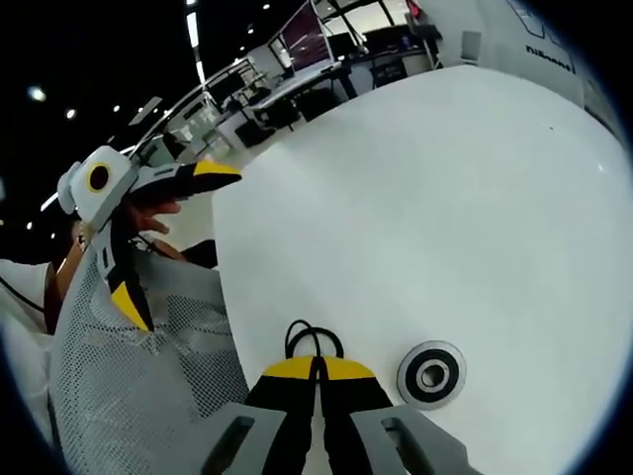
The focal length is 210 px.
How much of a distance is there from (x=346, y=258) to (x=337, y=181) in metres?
0.12

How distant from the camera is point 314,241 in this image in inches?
8.18

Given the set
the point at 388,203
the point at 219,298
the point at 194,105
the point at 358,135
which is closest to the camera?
the point at 388,203

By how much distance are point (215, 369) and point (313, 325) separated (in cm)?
12.0

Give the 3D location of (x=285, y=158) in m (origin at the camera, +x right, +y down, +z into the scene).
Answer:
(-0.064, -0.178, 0.367)

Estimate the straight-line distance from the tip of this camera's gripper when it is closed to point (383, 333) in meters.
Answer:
0.04

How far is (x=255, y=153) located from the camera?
2.74 metres

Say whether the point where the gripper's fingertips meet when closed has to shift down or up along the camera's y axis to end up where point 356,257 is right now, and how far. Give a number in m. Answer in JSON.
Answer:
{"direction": "up", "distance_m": 0.057}

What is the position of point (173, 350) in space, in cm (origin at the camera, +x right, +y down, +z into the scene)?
(-14.7, 9.9, 15.7)

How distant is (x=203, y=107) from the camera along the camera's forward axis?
3.54 meters

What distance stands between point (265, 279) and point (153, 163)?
231.77 inches

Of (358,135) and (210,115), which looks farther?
(210,115)

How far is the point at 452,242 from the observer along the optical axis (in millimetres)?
142

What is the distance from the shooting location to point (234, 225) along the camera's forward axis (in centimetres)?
30.2

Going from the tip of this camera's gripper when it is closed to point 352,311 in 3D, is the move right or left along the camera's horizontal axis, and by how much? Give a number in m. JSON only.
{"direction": "right", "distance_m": 0.021}

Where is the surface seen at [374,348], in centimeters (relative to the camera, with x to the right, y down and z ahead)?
(3.8, 6.5, 12.8)

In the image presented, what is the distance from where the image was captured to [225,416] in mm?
47

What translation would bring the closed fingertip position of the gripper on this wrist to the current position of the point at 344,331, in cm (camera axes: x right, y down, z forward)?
(1.5, -0.4, 1.9)

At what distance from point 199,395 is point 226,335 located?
0.270 feet

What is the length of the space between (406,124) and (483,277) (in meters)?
0.27

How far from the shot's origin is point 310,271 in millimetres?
190

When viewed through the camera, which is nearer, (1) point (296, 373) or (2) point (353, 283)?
(1) point (296, 373)

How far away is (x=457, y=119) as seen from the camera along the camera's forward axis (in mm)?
229

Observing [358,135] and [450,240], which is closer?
[450,240]

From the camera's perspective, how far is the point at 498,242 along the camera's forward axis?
12.1 centimetres

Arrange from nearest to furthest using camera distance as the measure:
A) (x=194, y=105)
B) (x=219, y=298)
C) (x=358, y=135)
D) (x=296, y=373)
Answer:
(x=296, y=373) → (x=219, y=298) → (x=358, y=135) → (x=194, y=105)

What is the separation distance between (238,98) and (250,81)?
404mm
